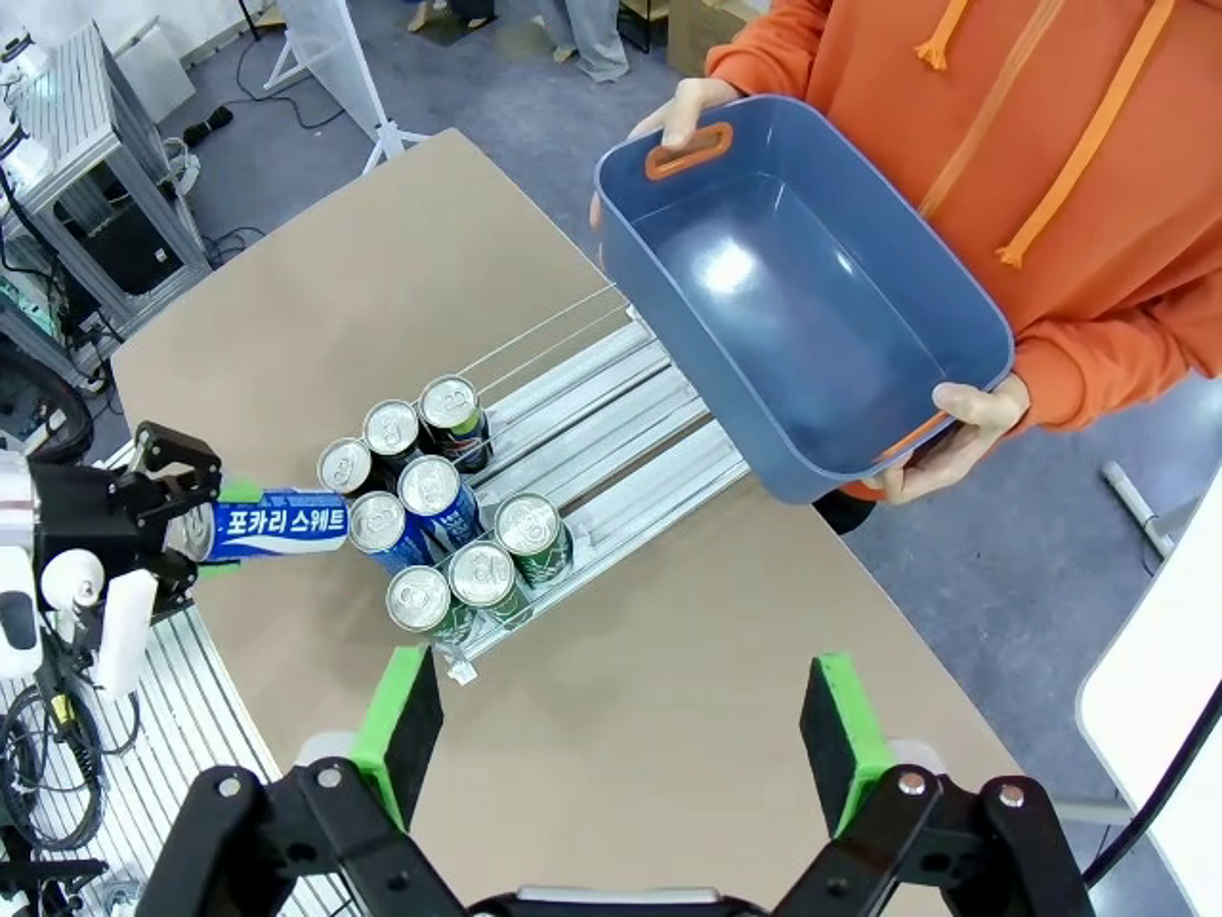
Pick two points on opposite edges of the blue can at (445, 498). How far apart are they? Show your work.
Physical size ≈ 4.8 cm
Edges: (417, 519), (465, 484)
Size in the image = √((465 − 417)² + (519 − 484)²) = 59 px
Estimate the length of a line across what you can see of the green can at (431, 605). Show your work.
Physical size ≈ 4.5 cm
Edges: (408, 629), (449, 588)
Size in the image = √((449 − 408)² + (629 − 588)²) = 58 px
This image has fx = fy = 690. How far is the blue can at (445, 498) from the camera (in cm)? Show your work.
Depth = focal length × physical size / size in the image = 690 × 4.8 / 59 = 56.1 cm
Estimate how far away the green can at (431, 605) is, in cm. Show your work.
Depth = focal length × physical size / size in the image = 690 × 4.5 / 58 = 53.5 cm
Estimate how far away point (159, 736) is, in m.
0.723
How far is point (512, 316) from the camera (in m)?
0.765
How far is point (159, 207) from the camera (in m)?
1.469
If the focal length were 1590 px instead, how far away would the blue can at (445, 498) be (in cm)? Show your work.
Depth = focal length × physical size / size in the image = 1590 × 4.8 / 59 = 129.4 cm
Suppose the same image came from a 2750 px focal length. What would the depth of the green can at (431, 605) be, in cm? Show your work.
Depth = focal length × physical size / size in the image = 2750 × 4.5 / 58 = 213.4 cm
